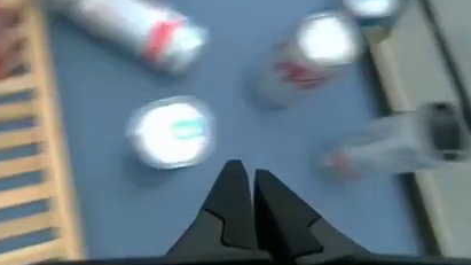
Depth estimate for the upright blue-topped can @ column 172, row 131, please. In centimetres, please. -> 24.6 cm
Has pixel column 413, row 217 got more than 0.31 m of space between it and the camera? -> yes
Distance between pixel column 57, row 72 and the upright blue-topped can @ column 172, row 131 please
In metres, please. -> 0.188 m
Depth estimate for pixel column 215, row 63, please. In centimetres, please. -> 43.1 cm
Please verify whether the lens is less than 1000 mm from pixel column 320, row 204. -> yes
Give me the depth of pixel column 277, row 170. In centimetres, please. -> 41.7 cm
